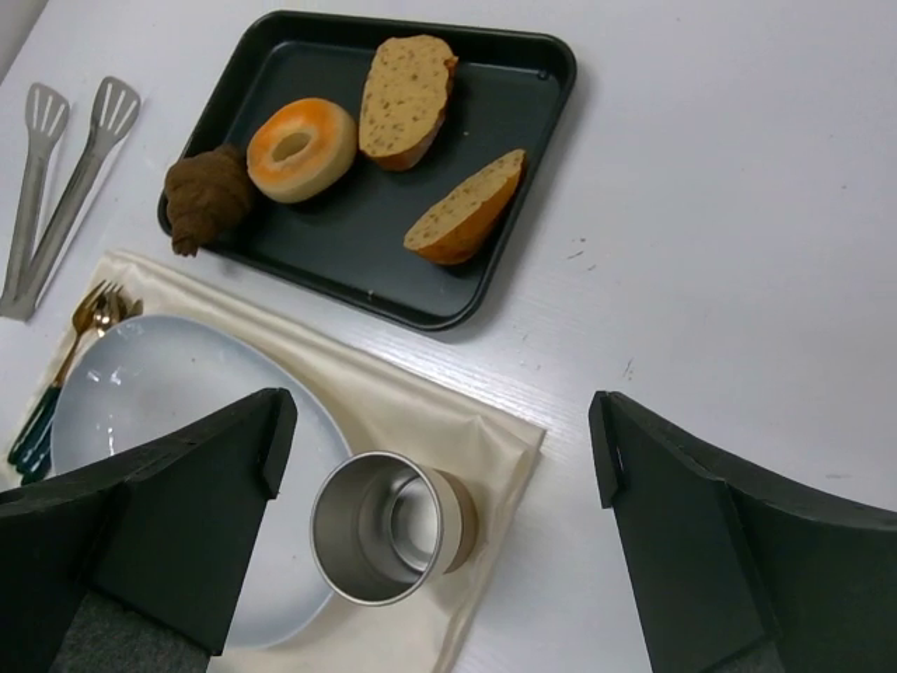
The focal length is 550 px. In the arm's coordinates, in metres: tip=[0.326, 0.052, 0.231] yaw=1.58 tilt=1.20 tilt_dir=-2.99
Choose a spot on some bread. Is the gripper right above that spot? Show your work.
Bread: at (412, 69)
Where the gripper would land: (569, 463)
Gap right in the picture ~ -0.102 m
Gap up in the picture ~ 0.304 m
Picture right, in the arm's axes = (cos(yaw), sin(yaw)) = (cos(1.58), sin(1.58)) = (-0.009, 1.000)
Picture up, in the arm's axes = (-sin(yaw), cos(yaw)) = (-1.000, -0.009)
Move = gap right * picture right + gap up * picture up = -0.102 * (-0.009, 1.000) + 0.304 * (-1.000, -0.009) = (-0.303, -0.105) m
Target = tip + move = (0.326, 0.052) + (-0.303, -0.105) = (0.023, -0.053) m
Distance to move = sqrt((-0.303)**2 + (-0.105)**2) = 0.321 m
Lined up (within 0.02 m)? 0.321 >= 0.02, so no
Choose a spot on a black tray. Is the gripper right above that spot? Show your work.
Black tray: at (334, 244)
Where the gripper would land: (569, 463)
Gap right in the picture ~ -0.180 m
Gap up in the picture ~ 0.177 m
Picture right, in the arm's axes = (cos(yaw), sin(yaw)) = (cos(1.58), sin(1.58)) = (-0.009, 1.000)
Picture up, in the arm's axes = (-sin(yaw), cos(yaw)) = (-1.000, -0.009)
Move = gap right * picture right + gap up * picture up = -0.180 * (-0.009, 1.000) + 0.177 * (-1.000, -0.009) = (-0.175, -0.182) m
Target = tip + move = (0.326, 0.052) + (-0.175, -0.182) = (0.151, -0.130) m
Distance to move = sqrt((-0.175)**2 + (-0.182)**2) = 0.252 m
Lined up (within 0.02 m)? 0.252 >= 0.02, so no
